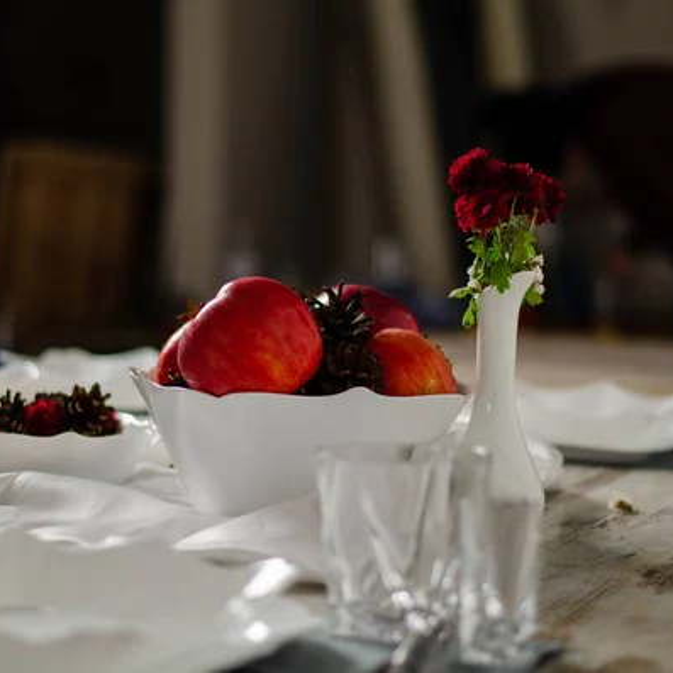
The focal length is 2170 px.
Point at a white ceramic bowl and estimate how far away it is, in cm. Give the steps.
Pixel: (277, 438)
Edges: (168, 448), (460, 411)
Size in the image = sqrt((460 - 168)**2 + (448 - 411)**2) = 294 px
True size ~ 18.9 cm
Depth = focal length * true size / size in the image = 2170 * 18.9 / 294 = 139.5 cm
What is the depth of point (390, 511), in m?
1.160
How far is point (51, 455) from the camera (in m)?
1.496
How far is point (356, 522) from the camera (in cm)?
116.5
